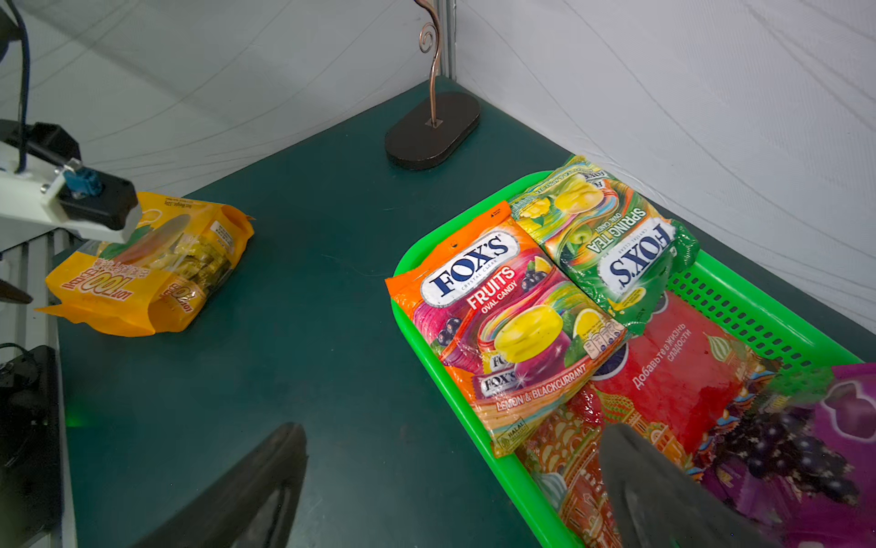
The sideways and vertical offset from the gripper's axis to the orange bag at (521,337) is 0.06 meters right and 0.06 meters down.
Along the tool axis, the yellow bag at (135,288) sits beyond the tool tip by 0.23 meters.
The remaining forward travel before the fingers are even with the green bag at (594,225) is 0.21 meters.
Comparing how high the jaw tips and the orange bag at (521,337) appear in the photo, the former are lower.
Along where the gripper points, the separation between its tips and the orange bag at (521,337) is 0.13 meters.
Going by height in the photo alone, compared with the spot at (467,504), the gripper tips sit higher.
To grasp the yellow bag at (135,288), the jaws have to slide left.
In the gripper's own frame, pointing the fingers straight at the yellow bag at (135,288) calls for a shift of 0.35 meters left and 0.08 meters down.
